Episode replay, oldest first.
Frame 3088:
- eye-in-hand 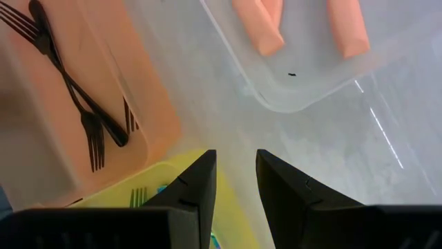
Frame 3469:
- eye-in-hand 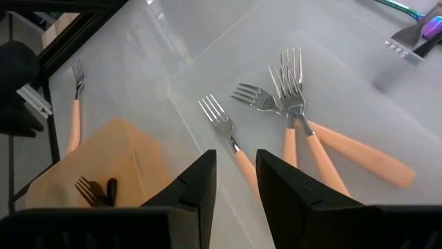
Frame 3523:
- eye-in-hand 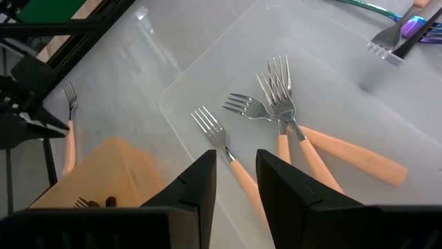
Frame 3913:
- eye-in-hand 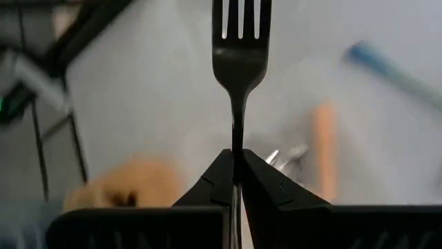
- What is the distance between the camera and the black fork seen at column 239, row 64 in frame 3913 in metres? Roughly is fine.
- About 0.10 meters.
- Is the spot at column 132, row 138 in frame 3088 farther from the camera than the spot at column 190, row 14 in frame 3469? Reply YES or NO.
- NO.
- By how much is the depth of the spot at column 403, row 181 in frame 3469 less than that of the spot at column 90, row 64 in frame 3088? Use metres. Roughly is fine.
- 0.06 meters.
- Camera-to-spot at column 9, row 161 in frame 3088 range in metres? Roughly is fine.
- About 0.24 meters.
